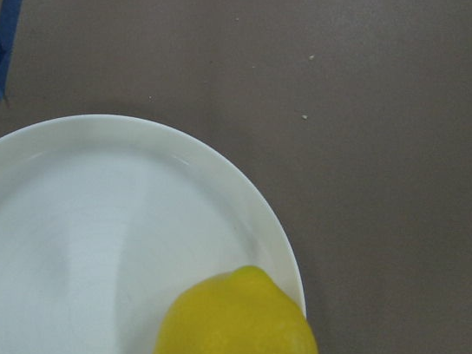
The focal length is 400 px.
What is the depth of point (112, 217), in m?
0.19
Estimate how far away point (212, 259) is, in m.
0.19
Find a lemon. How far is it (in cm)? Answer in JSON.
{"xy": [235, 318], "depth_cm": 15.9}
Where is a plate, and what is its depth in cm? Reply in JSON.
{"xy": [85, 220], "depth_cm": 19.2}
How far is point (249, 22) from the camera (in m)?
0.21
